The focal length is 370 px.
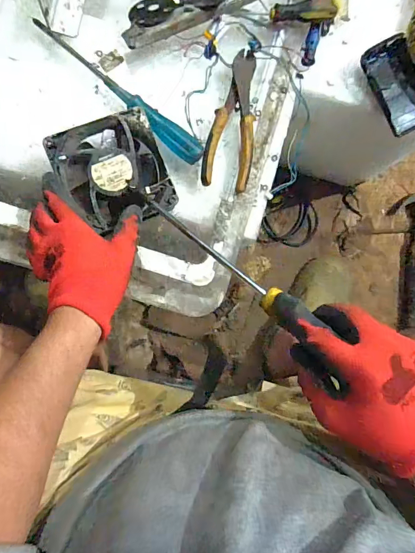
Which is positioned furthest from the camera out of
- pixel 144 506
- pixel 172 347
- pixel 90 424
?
pixel 172 347

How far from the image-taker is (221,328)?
0.780 m

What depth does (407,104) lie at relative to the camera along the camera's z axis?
0.508 meters

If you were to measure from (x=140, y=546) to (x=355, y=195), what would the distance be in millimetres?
763

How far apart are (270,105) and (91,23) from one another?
0.243 m

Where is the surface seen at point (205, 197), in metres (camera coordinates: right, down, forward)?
(-0.004, -0.100, 0.469)

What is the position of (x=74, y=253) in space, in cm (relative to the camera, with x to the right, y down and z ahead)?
(-12.8, -2.2, 34.3)

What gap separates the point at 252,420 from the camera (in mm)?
353

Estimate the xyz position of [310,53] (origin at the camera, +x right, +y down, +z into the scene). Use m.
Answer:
(0.134, -0.296, 0.500)

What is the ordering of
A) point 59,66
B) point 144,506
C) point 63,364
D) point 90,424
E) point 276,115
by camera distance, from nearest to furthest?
point 144,506
point 63,364
point 90,424
point 59,66
point 276,115

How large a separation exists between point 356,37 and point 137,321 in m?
0.596

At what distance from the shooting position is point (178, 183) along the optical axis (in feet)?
1.526

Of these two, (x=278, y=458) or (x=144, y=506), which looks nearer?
(x=144, y=506)

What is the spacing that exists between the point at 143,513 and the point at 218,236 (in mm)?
312

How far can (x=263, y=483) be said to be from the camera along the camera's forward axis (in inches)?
12.05

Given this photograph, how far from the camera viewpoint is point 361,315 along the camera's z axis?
32.0 centimetres

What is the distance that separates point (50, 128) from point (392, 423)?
18.00 inches

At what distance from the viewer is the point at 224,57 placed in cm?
47.0

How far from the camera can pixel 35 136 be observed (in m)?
0.422

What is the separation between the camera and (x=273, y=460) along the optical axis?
32.6 centimetres

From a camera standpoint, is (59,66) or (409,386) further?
(59,66)

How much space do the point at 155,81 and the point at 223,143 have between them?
0.372ft
